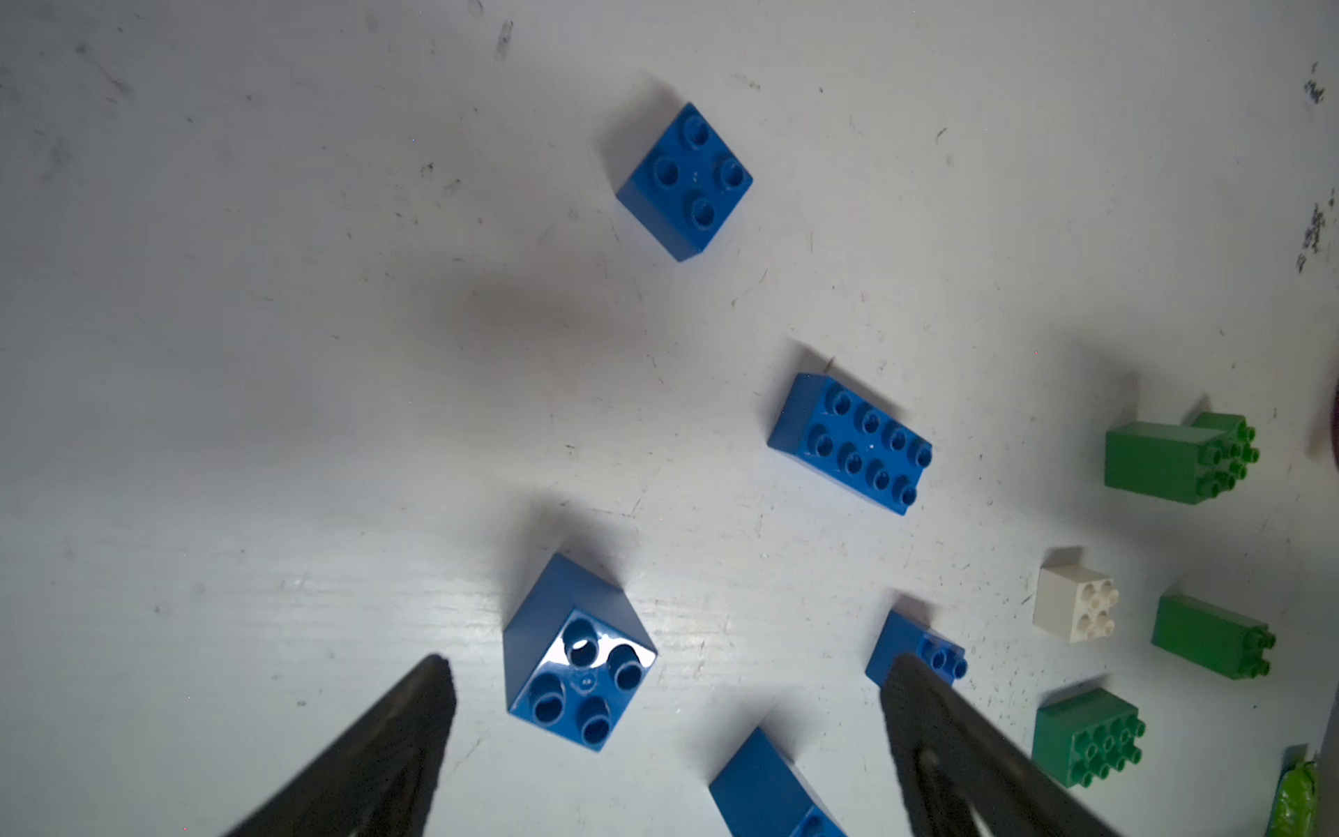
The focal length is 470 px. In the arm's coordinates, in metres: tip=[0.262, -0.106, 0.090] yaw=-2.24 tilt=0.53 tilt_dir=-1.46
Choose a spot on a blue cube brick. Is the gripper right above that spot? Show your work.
Blue cube brick: pixel (579, 652)
Where the gripper would land: (581, 538)
Error right in the image ≈ -0.009 m
Error up in the image ≈ -0.017 m
Image right, in the arm's axes = (cos(yaw), sin(yaw)) = (cos(-2.24), sin(-2.24)) = (-0.620, -0.784)
Image up, in the arm's axes = (-sin(yaw), cos(yaw)) = (0.784, -0.620)
Move = error right × image right + error up × image up = -0.009 × (-0.620, -0.784) + (-0.017) × (0.784, -0.620) = (-0.008, 0.018) m
New position = tip + move = (0.262, -0.106) + (-0.008, 0.018) = (0.254, -0.088) m
Distance to move = √((-0.008)² + 0.018²) = 0.01970 m
Lined up (within 0.02 m)? 0.01970 < 0.02, so yes
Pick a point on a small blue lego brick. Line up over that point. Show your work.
Small blue lego brick: pixel (685, 187)
Where the gripper would land: (581, 538)
Error right in the image ≈ 0.033 m
Error up in the image ≈ 0.110 m
Image right, in the arm's axes = (cos(yaw), sin(yaw)) = (cos(-2.24), sin(-2.24)) = (-0.620, -0.784)
Image up, in the arm's axes = (-sin(yaw), cos(yaw)) = (0.784, -0.620)
Move = error right × image right + error up × image up = 0.033 × (-0.620, -0.784) + 0.110 × (0.784, -0.620) = (0.066, -0.094) m
New position = tip + move = (0.262, -0.106) + (0.066, -0.094) = (0.328, -0.200) m
Distance to move = √(0.066² + (-0.094)²) = 0.115 m
Lined up to begin with (within 0.02 m)? 0.115 ≥ 0.02, so no
